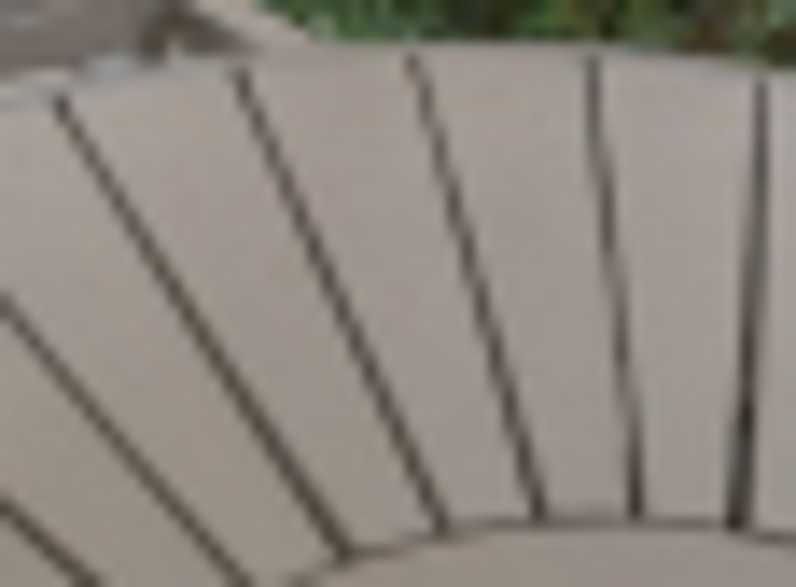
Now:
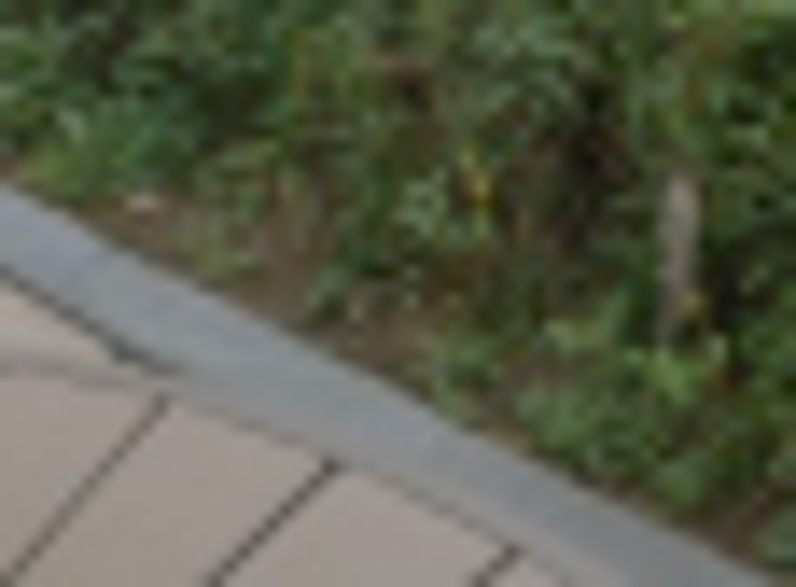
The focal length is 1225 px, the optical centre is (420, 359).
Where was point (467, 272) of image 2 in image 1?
hidden
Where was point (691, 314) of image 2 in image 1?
out of view
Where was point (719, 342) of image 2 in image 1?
out of view
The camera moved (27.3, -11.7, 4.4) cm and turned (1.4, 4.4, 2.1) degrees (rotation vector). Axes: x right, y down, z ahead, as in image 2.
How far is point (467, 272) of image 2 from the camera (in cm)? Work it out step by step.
Same point in image 1: hidden, so can't triangulate
Depth ≈ 179.4 cm
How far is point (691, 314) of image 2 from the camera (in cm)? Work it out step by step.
Same point in image 1: out of view, so can't triangulate
Depth ≈ 158.5 cm
